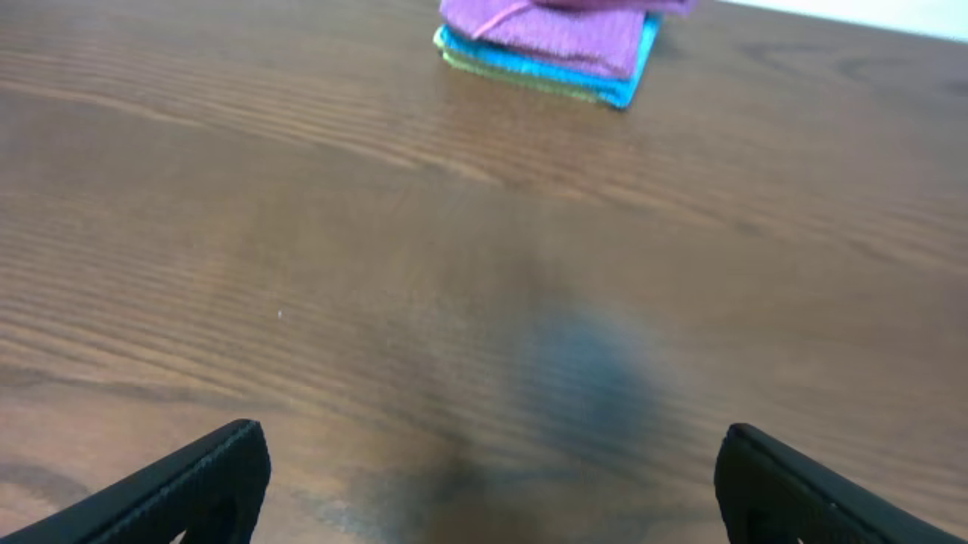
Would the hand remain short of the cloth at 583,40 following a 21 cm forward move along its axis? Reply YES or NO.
YES

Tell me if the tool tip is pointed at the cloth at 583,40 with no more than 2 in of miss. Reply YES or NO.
NO

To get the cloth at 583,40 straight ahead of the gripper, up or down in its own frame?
up

